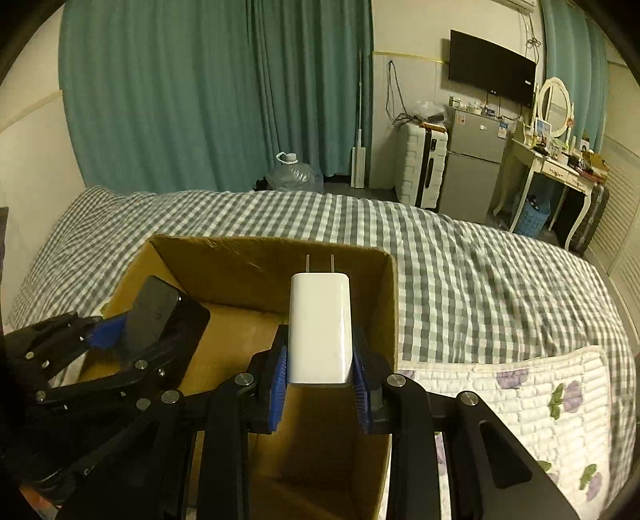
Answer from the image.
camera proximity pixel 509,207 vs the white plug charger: The white plug charger.
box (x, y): 261,257
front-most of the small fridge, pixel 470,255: Pixel 470,255.
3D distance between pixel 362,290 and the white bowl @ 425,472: Not in the image.
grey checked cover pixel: 460,261
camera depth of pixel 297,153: 79 inches.
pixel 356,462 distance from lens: 6 inches.
